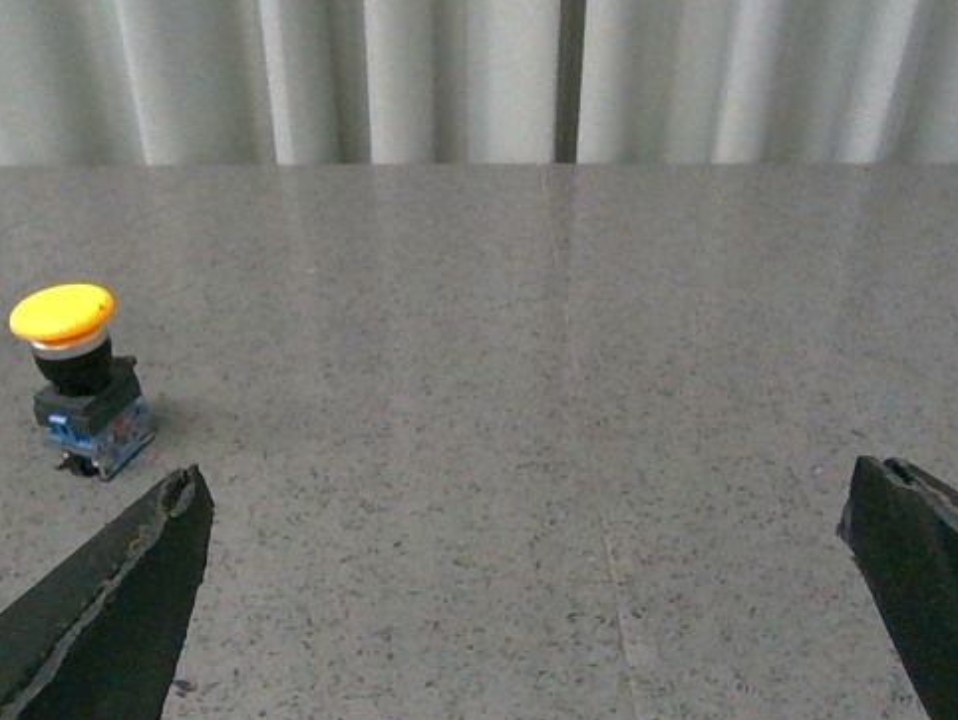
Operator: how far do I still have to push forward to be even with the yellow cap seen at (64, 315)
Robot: 19cm
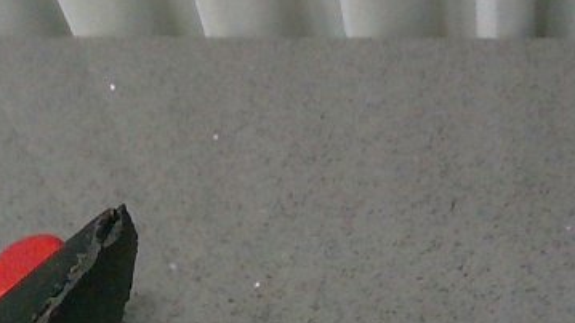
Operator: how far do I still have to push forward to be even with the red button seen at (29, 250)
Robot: 15cm
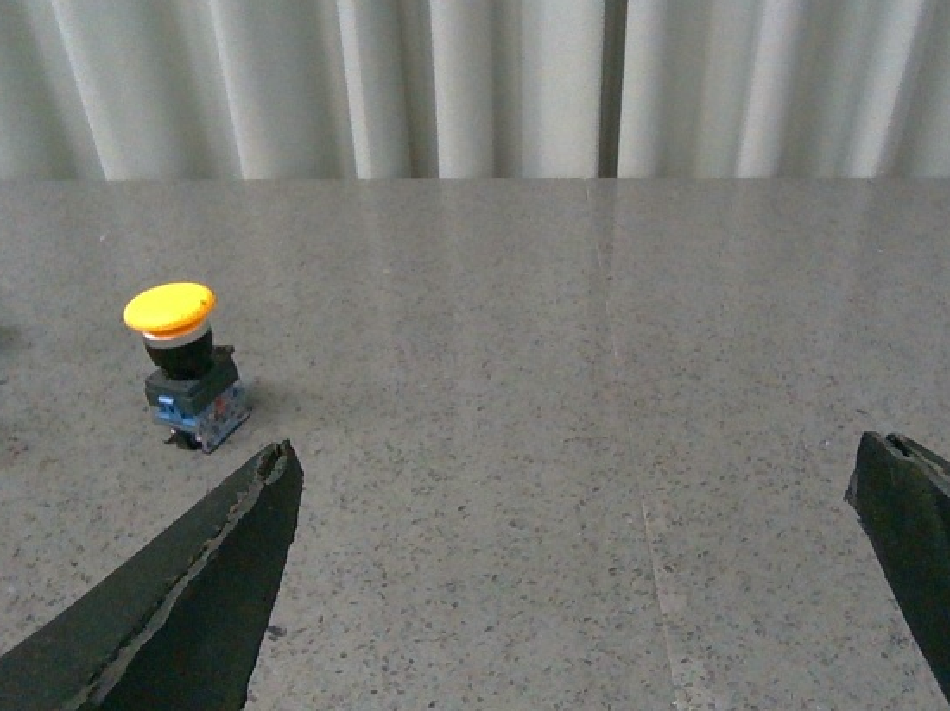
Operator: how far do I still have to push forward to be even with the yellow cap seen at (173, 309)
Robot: 19cm
